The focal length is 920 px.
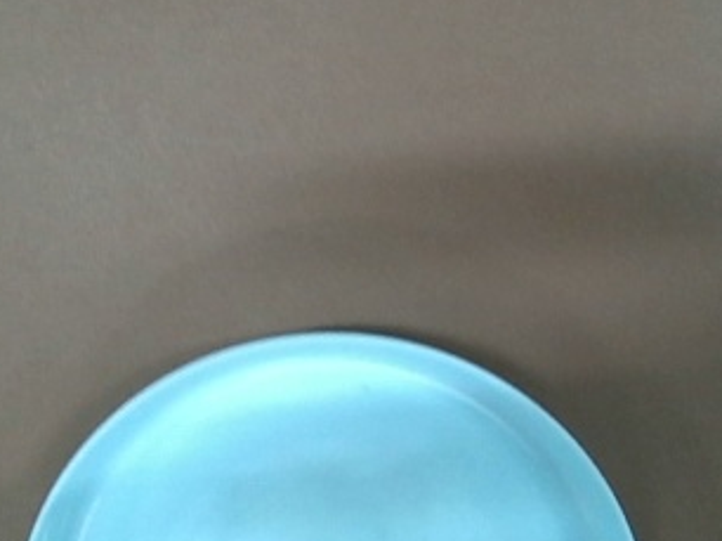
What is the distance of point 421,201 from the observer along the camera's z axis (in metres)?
0.27

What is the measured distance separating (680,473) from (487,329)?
0.07m

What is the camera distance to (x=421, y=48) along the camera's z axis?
0.877 feet

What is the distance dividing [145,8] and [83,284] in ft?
0.28

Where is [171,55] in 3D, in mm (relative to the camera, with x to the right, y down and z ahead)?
(-56, -63, 268)

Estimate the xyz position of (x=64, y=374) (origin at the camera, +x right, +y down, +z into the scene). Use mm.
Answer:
(-90, 31, 278)

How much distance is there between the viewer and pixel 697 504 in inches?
11.09

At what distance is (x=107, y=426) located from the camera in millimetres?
259

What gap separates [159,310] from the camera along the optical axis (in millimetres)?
276

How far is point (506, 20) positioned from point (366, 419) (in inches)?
4.90

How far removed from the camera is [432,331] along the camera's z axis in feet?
0.91

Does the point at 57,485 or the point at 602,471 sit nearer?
the point at 57,485

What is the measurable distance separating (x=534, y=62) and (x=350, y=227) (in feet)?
0.24

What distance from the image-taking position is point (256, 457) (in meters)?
0.28

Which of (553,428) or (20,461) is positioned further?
(20,461)

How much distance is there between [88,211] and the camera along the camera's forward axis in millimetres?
273

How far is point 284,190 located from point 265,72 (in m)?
0.04

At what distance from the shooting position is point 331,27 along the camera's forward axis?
26.7 cm

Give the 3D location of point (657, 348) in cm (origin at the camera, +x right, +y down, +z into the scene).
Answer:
(9.0, 2.4, 27.7)

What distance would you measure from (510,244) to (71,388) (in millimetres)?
140

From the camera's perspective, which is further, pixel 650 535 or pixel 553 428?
pixel 650 535
